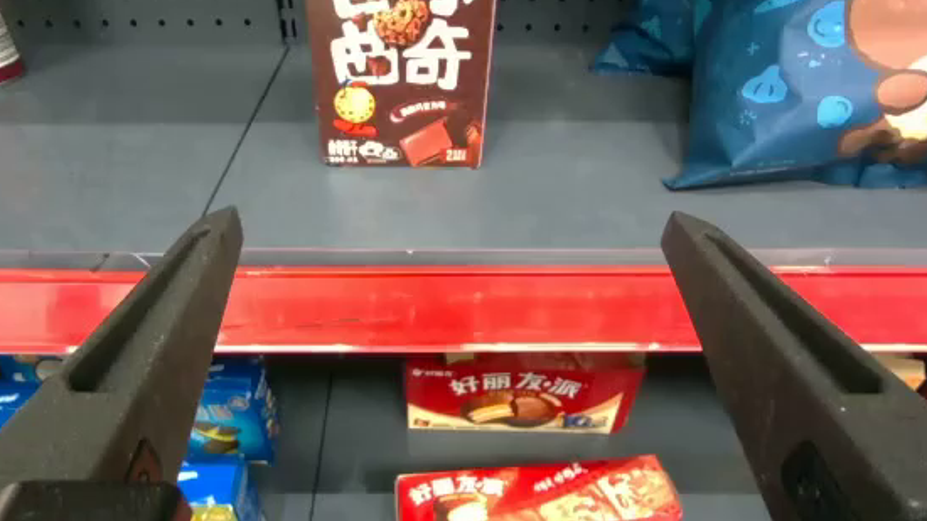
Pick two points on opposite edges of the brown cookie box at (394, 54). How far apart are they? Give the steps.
Physical span ≈ 9.2 cm
Opposite edges: (312, 54), (491, 54)
Span in pixels = 491 - 312 = 179 px
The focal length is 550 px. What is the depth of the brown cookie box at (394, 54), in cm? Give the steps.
Distance from the camera = focal length × physical span / span in pixels = 550 × 9.2 / 179 = 28.3 cm
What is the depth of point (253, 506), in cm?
50.5
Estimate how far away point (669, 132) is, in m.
0.36
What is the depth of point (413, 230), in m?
0.27
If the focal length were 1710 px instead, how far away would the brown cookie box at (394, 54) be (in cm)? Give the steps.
Distance from the camera = focal length × physical span / span in pixels = 1710 × 9.2 / 179 = 87.9 cm
